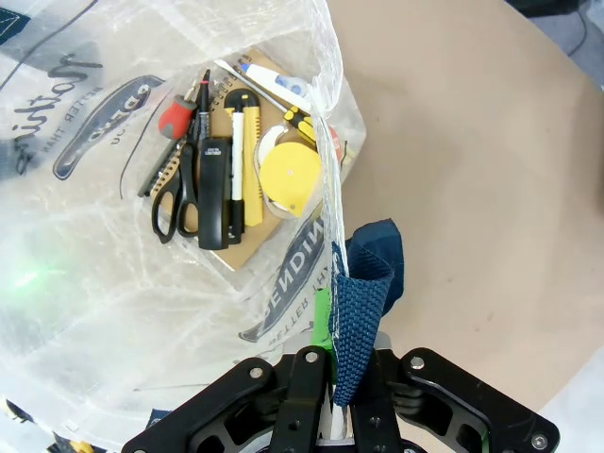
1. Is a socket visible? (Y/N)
N
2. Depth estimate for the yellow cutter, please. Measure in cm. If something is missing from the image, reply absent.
30.1
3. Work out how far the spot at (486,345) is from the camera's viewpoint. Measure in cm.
37.2
